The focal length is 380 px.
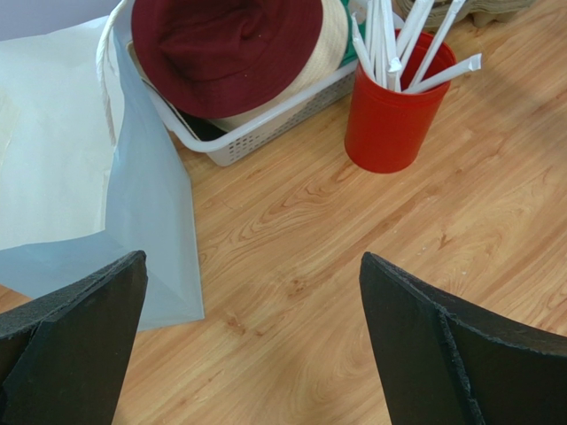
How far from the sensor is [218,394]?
0.425m

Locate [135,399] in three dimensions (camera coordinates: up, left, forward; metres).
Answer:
(-0.215, 0.170, 0.424)

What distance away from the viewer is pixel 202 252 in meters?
0.503

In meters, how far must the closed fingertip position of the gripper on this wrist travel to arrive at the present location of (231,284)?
0.346

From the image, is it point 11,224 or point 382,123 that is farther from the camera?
point 382,123

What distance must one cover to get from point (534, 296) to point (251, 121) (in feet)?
1.290

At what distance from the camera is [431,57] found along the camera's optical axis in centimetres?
45.7

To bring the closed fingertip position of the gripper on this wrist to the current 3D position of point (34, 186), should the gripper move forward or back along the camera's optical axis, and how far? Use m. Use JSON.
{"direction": "forward", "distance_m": 0.210}

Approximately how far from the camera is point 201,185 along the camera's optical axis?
552mm

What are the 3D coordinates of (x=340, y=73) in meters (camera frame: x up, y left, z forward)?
(0.178, -0.072, 0.498)

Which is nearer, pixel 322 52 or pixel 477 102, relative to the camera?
pixel 322 52

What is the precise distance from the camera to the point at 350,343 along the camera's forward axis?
44.7 centimetres

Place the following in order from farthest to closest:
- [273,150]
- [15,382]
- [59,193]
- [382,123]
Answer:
[273,150]
[382,123]
[59,193]
[15,382]

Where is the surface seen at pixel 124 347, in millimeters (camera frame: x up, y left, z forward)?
(-44, 52, 119)

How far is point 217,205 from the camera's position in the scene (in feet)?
1.757

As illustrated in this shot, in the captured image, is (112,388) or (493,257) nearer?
(112,388)

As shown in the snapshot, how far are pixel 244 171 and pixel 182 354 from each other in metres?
0.264

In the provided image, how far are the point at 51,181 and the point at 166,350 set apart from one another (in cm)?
23.3

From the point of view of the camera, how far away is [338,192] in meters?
0.539

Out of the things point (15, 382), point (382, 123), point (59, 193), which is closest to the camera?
point (15, 382)

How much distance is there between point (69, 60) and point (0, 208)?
0.150 metres

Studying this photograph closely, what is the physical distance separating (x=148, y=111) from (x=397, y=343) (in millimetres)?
331

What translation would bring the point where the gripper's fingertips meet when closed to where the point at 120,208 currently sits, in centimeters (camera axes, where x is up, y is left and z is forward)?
(2.2, 9.8, 10.3)

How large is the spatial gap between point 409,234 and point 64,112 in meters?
0.435

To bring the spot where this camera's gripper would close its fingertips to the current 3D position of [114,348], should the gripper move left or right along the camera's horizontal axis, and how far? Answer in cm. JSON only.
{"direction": "left", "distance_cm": 3.8}

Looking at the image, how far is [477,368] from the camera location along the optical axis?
7.3 centimetres

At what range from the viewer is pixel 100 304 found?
10.1 cm
